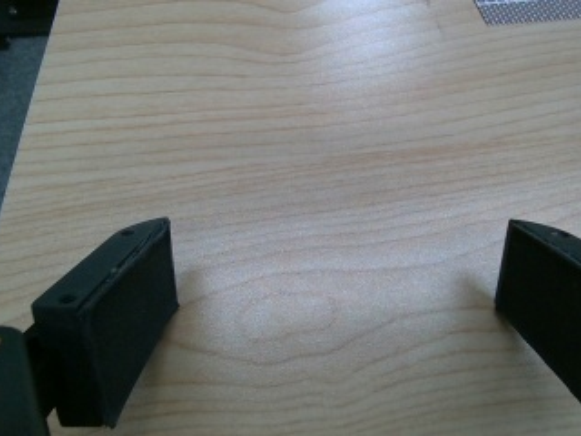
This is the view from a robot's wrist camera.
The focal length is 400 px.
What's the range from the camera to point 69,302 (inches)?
2.5 in
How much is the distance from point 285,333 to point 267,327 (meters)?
0.005 m
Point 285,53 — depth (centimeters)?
14.4 cm
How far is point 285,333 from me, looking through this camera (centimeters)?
9.7 cm
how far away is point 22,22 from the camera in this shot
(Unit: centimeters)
109.4 cm
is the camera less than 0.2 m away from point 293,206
yes
